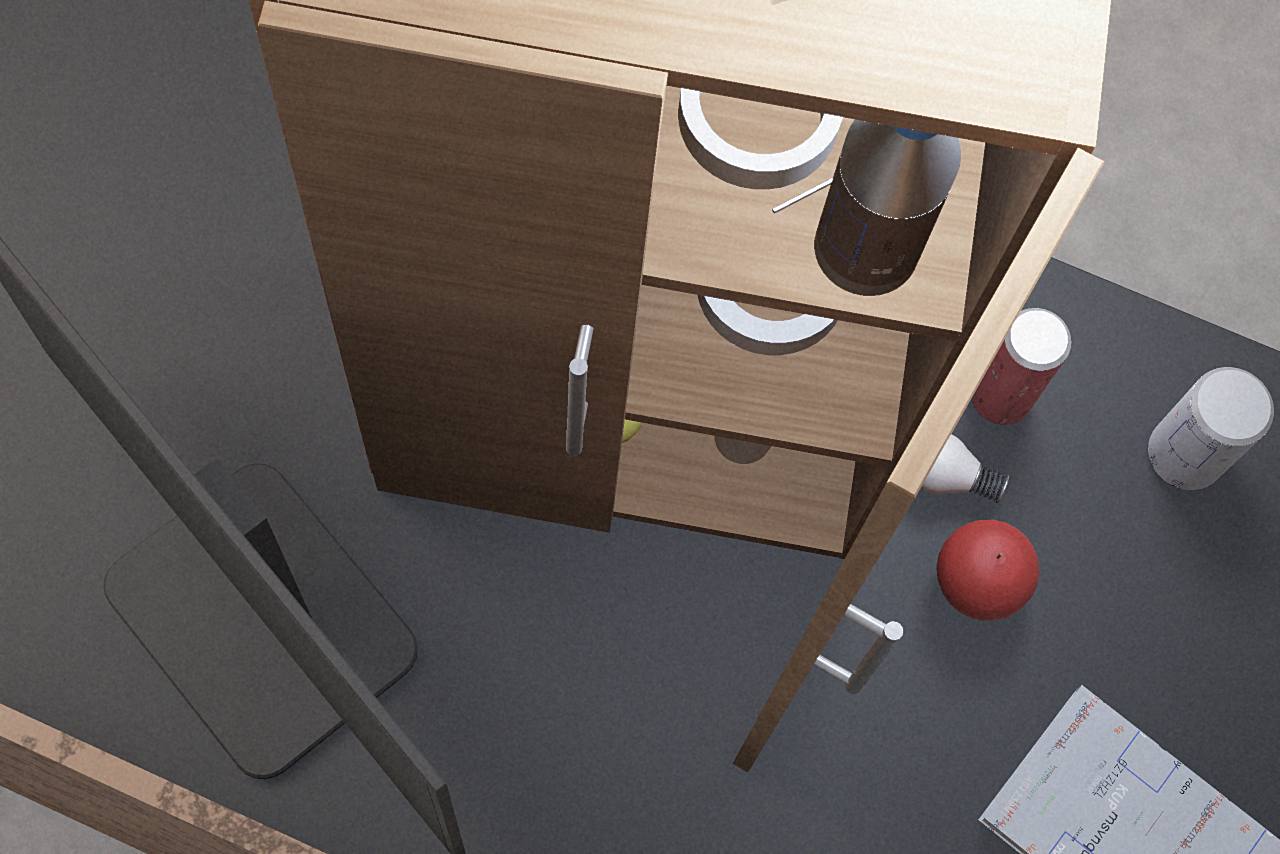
> Give the depth of the bottle @ (883, 205) relative to the camera.
1.02 metres.
> I want to know how far the bottle @ (883, 205) is from point (163, 608).
0.76 metres.
> Depth to the can @ (1022, 366), please.
1.50 metres.
